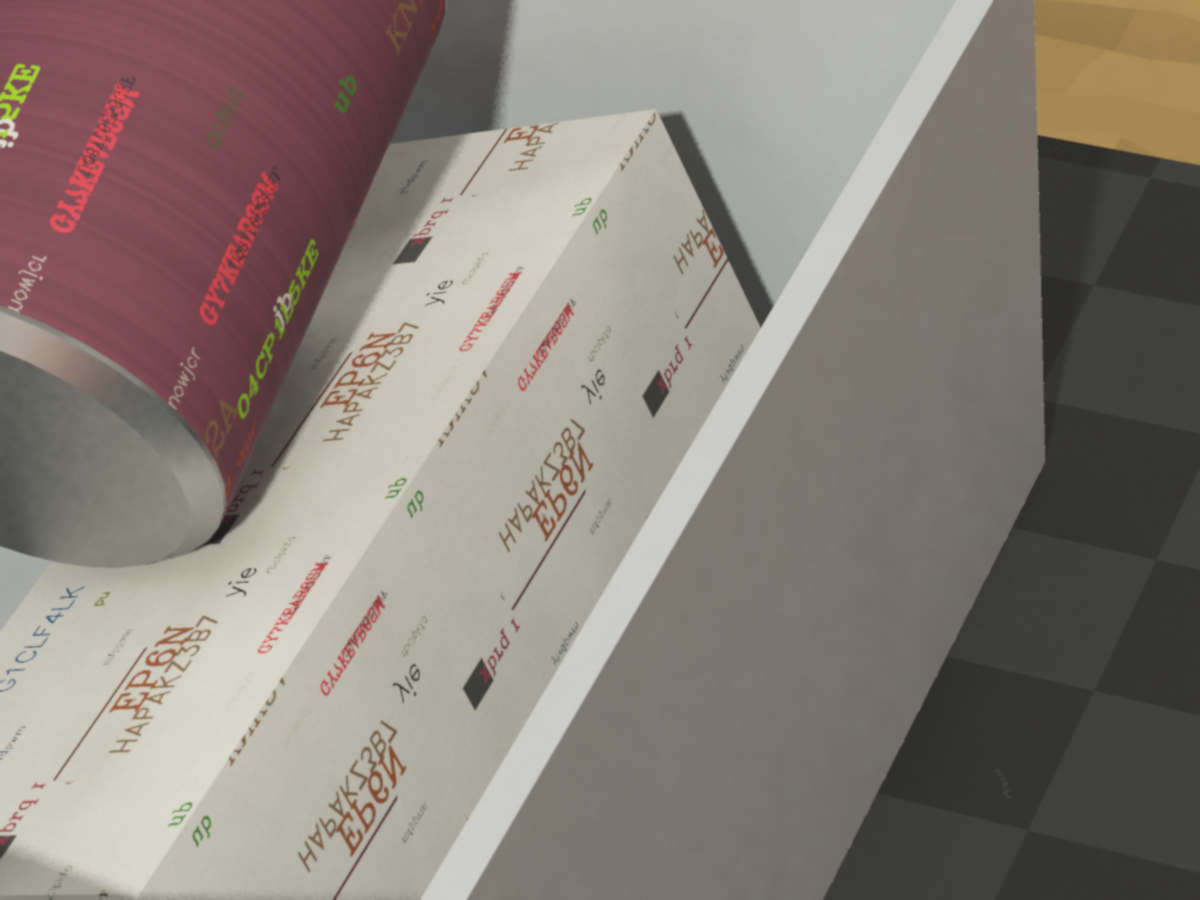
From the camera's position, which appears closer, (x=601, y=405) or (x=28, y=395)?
(x=28, y=395)

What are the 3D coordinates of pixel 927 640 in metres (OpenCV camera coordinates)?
(0.058, 0.034, 0.758)

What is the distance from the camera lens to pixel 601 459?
2.394 feet

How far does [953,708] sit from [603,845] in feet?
0.51

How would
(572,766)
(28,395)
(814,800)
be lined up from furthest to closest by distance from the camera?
(814,800), (28,395), (572,766)

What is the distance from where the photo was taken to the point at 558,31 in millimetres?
779

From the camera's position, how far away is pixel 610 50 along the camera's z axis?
777mm

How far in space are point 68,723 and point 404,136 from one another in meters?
0.18

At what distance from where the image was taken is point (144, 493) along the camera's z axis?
2.192 ft

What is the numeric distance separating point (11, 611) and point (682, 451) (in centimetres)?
13.5

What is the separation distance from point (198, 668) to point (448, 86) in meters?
0.17

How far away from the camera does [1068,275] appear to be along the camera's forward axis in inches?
33.41

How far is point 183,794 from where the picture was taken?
0.64 meters

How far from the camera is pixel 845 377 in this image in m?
0.68

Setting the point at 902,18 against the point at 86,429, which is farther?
the point at 902,18

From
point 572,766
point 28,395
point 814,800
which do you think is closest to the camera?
point 572,766

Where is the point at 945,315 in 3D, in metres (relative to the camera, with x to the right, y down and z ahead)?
(0.058, -0.023, 0.728)

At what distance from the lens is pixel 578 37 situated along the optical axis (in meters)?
0.78

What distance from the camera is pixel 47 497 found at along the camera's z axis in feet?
2.23

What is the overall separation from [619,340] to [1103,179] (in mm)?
170

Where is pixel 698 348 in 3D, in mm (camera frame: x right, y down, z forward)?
(17, -18, 758)

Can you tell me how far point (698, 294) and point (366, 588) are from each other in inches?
4.46

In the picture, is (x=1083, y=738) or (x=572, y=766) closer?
(x=572, y=766)
